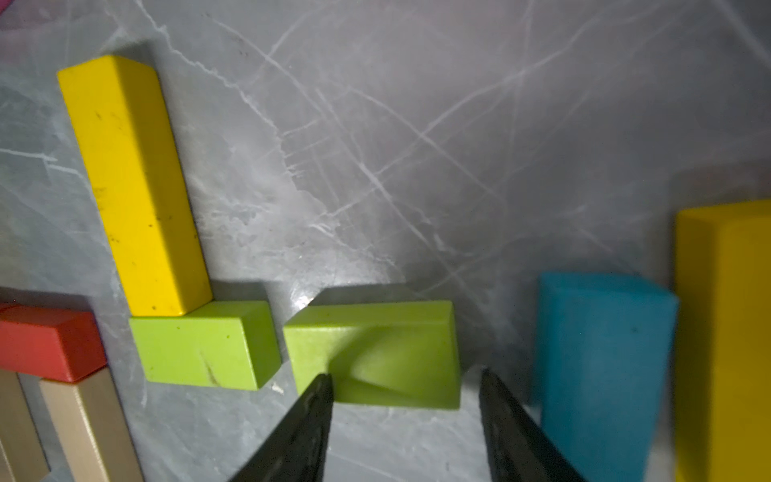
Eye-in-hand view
What would a ruler say the lime block at (200,346) is, lengthwise?
A: 165 mm
B: 64 mm
C: 265 mm
D: 103 mm
B
For this photo, is the blue block at (600,354) or the lime block at (200,346) closer to the camera?
A: the lime block
B: the blue block
B
Not the pixel distance, the real one: how far is the blue block at (600,354) from the lime block at (200,346)?
A: 141 mm
B: 280 mm
A
